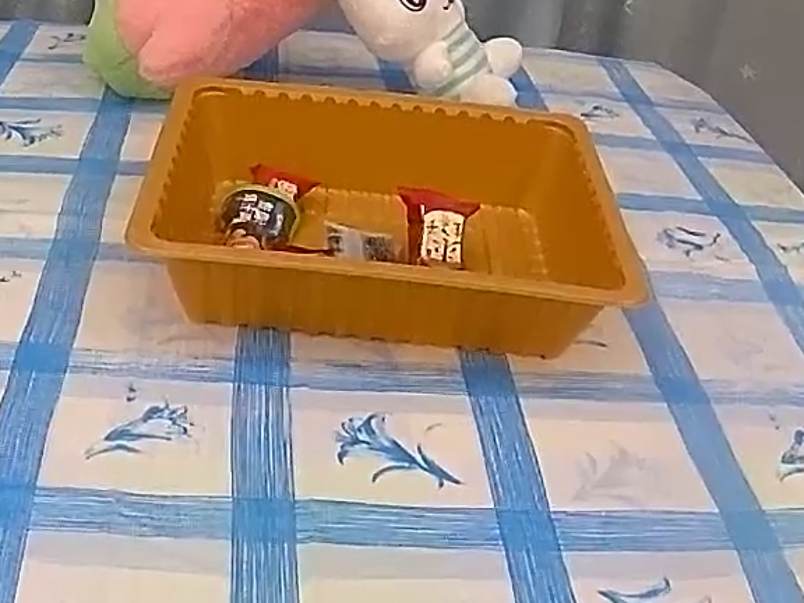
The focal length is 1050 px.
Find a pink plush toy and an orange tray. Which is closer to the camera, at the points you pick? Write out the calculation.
Pink plush toy: pixel (190, 0), depth ≈ 75.1 cm
Orange tray: pixel (547, 240), depth ≈ 65.9 cm
Compare the depths: 65.9 < 75.1
Closer to the camera: orange tray
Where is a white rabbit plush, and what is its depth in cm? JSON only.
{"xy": [408, 13], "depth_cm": 74.2}
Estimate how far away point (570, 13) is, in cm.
102.3
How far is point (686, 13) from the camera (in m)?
1.033
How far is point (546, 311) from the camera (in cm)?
54.2
